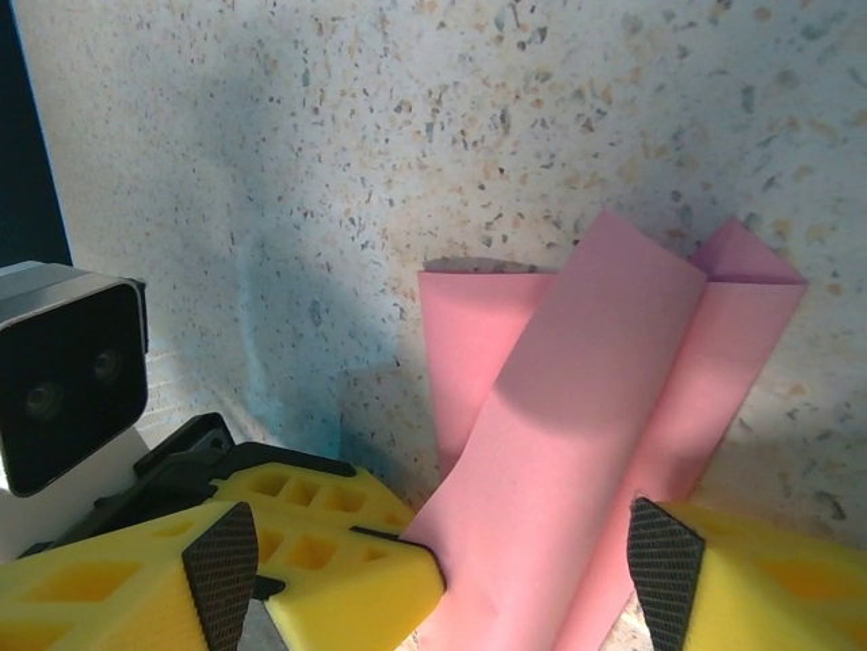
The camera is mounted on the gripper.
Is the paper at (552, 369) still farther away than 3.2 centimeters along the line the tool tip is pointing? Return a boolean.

false

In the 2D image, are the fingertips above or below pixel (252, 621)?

The fingertips appear above pixel (252, 621) in the 2D image.

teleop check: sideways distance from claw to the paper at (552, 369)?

I'd say 19 millimeters right.

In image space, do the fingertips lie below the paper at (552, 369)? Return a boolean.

True.

